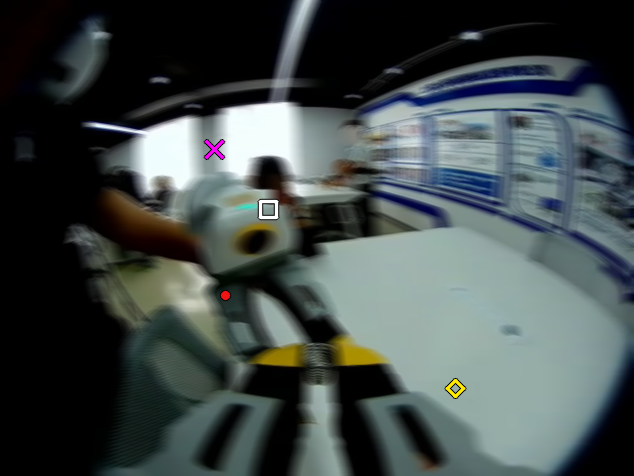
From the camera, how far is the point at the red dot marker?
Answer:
about 15.5 cm
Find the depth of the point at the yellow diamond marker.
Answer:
about 23.6 cm
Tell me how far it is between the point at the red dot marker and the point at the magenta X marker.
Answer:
about 496.3 cm
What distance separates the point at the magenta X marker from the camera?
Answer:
about 393.9 cm
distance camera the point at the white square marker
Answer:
about 14.1 cm
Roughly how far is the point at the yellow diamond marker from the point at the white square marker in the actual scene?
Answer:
about 38.6 cm
